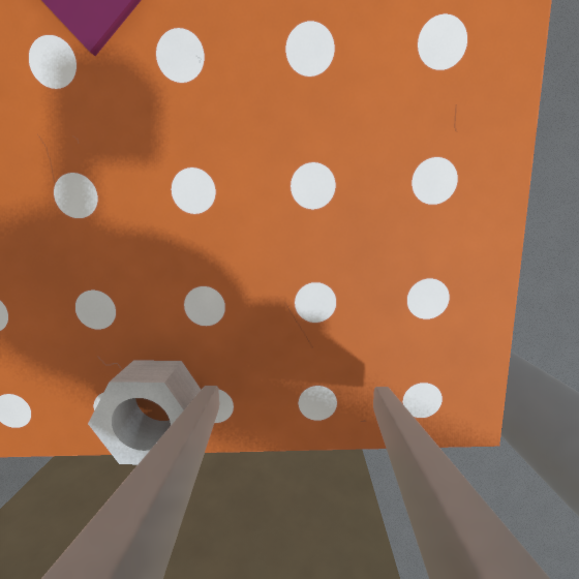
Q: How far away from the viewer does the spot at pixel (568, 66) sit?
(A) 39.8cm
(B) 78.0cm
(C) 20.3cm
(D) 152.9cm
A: B
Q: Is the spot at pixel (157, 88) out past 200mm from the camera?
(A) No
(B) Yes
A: A
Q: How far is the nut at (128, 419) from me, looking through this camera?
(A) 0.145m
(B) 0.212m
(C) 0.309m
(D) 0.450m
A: A
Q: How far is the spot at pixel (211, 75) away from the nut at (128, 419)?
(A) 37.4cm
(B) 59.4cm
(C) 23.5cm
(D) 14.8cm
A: D
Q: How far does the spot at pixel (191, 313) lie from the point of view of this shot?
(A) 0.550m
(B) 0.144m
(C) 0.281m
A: B
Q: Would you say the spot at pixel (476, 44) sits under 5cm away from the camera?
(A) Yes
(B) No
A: B
